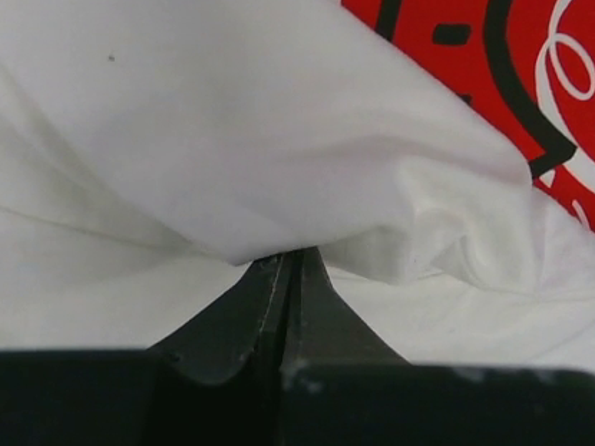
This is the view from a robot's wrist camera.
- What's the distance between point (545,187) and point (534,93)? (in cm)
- 3.8 centimetres
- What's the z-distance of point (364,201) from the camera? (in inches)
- 6.5 inches
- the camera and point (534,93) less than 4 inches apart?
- nope
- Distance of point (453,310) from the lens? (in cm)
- 21.4 centimetres
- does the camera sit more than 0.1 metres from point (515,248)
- yep
